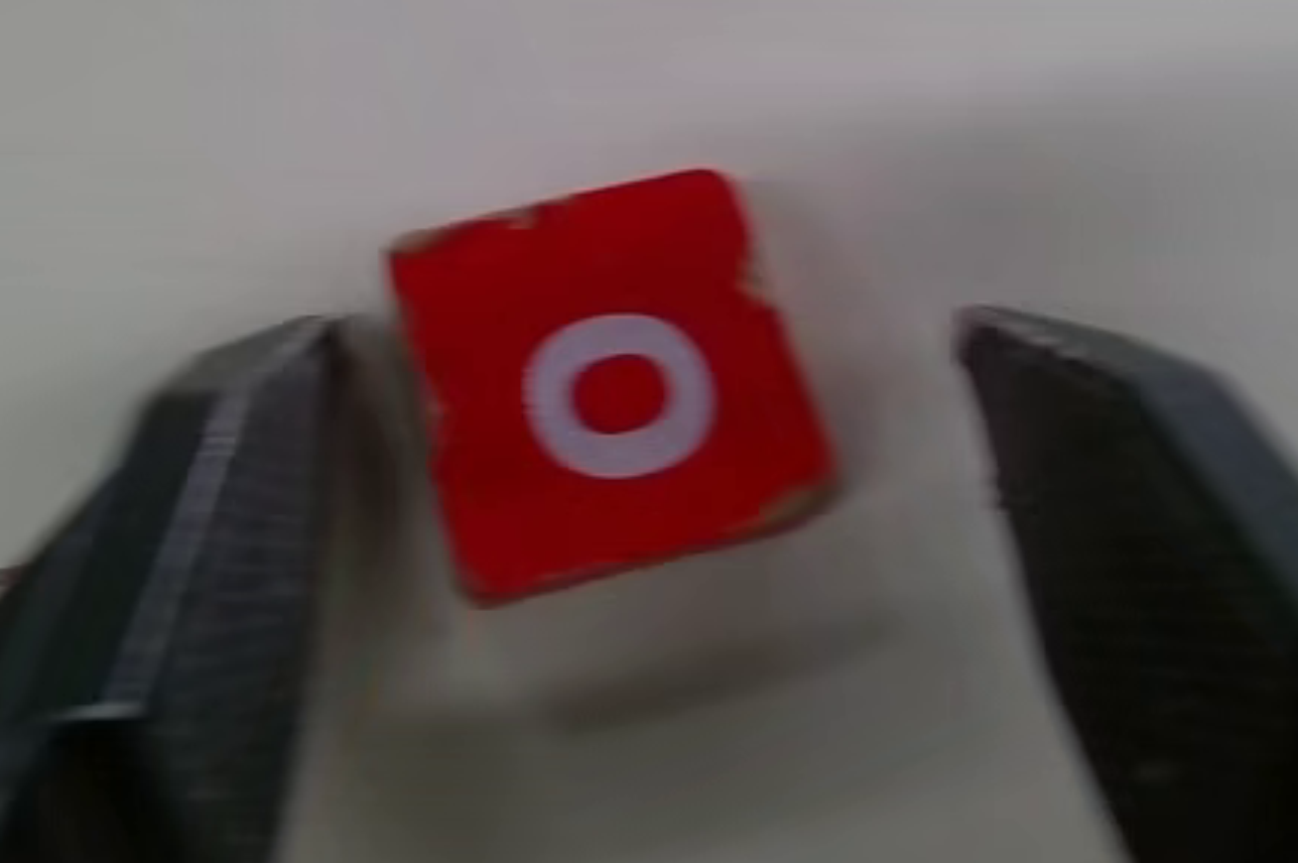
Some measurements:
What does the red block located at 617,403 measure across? Looks like 3.1 centimeters.
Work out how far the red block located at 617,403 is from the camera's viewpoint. Somewhere near 9.8 centimeters.
